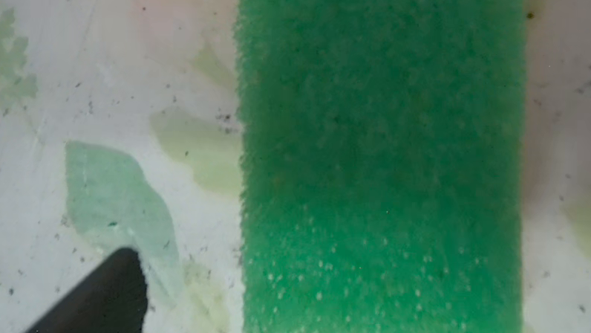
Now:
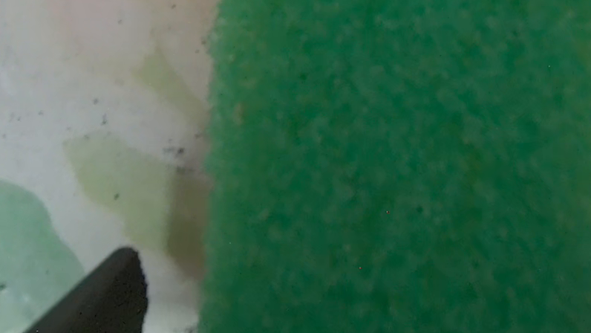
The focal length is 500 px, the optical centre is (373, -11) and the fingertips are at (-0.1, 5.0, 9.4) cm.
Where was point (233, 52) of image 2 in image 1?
[251, 37]
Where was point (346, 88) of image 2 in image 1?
[326, 55]
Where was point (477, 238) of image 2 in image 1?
[425, 154]
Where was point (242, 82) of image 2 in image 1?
[258, 57]
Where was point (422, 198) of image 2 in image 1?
[385, 128]
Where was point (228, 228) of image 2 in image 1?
[257, 158]
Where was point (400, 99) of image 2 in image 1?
[363, 59]
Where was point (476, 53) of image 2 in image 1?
[411, 22]
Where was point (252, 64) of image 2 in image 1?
[263, 44]
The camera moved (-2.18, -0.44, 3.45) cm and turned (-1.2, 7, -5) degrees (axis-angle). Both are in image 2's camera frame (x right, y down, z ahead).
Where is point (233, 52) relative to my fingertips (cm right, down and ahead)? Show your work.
In image 1: (251, 37)
Lens distortion: small
Corrected for the turn = (251, 37) rotated by (1.2, -7, 5) degrees = (181, 14)
Disparity in x = 181 − 233 = -52 px
Pixels from centre = 181 − 373 = -192 px
Depth = (focal length × move right − pixels from centre × move ahead) / disparity = (500 × (-2.18) − (-192) × 3.45) / (-52) = (-1090 − (-662.4)) / (-52) = -427.6 / (-52) = 8.2 cm
Right of the camera = (x − centre x) × depth / focal length = (233 − 373) × 8.2 / 500 = -2.3 cm
Down from the camera = (y − centre y) × depth / focal length = (52 − (-11)) × 8.2 / 500 = 1.0 cm
From the fingertips = (right, down, depth) − fingertips = (-2.3, 1.0, 8.2) − (-0.1, 5.0, 9.4) = (-2.2, -4.0, -1.2) cm
Would closing now pinch that exact spot? no
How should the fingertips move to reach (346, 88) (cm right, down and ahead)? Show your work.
In image 1: (326, 55)
Lens distortion: small
Corrected for the turn = (326, 55) rotated by (1.2, -7, 5) degrees = (258, 38)
Disparity in x = 258 − 346 = -88 px
Pixels from centre = 258 − 373 = -115 px
Depth = (focal length × move right − pixels from centre × move ahead) / disparity = (500 × (-2.18) − (-115) × 3.45) / (-88) = (-1090 − (-396.75)) / (-88) = -693.25 / (-88) = 7.9 cm
Right of the camera = (x − centre x) × depth / focal length = (346 − 373) × 7.9 / 500 = -0.4 cm
Down from the camera = (y − centre y) × depth / focal length = (88 − (-11)) × 7.9 / 500 = 1.6 cm
From the fingertips = (right, down, depth) − fingertips = (-0.4, 1.6, 7.9) − (-0.1, 5.0, 9.4) = (-0.3, -3.4, -1.5) cm
Would closing now pinch that exact spot? no
